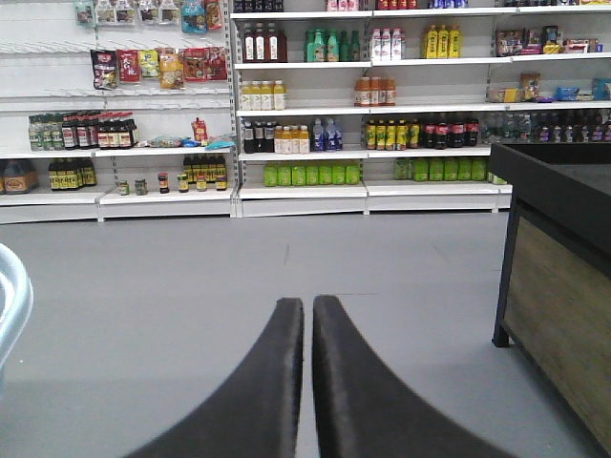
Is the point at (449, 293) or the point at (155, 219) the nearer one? The point at (449, 293) is nearer.
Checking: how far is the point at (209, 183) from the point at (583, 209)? It's about 2.66 m.
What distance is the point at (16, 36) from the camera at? It's roughly 3.24 m from the lens.
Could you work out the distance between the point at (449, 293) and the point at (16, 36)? Roughly 3.23 m.
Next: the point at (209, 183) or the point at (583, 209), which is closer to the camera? Should be the point at (583, 209).
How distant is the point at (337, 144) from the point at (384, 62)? About 0.61 m.
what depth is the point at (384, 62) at Roughly 3.08 m from the viewpoint.
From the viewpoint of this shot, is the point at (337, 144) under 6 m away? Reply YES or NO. YES
